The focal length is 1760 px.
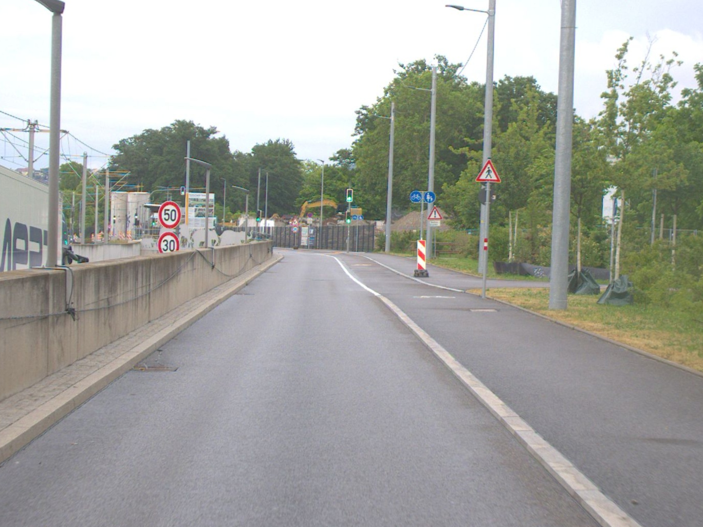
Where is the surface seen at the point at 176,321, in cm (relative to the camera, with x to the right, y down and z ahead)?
(-267, 88, 2680)

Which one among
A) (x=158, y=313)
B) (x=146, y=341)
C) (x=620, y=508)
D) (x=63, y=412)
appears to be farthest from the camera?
(x=158, y=313)

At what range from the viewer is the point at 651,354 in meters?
21.5

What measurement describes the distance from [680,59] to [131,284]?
19.2m

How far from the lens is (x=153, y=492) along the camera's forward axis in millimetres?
10317

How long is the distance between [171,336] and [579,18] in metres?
13.7

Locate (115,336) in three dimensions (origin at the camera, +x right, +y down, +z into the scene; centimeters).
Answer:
(-274, 84, 2037)

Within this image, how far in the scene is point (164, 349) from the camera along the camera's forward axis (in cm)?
2167

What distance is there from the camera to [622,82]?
37.7m

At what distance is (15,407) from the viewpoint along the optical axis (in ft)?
44.5

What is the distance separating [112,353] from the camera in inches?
775

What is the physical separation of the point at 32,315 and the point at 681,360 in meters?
8.55

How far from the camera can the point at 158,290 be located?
2543 cm

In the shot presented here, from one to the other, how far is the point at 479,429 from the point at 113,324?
754cm

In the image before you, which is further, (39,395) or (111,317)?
(111,317)

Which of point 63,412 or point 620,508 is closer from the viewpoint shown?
point 620,508

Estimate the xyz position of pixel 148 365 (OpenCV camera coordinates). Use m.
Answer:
(-2.25, 1.13, 19.58)

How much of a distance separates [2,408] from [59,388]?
1981mm

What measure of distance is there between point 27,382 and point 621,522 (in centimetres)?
666

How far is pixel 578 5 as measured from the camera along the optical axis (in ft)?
111

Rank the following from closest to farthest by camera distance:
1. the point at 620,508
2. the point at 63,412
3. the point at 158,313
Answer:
the point at 620,508 → the point at 63,412 → the point at 158,313

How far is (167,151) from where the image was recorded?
122 feet

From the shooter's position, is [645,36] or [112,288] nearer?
[112,288]
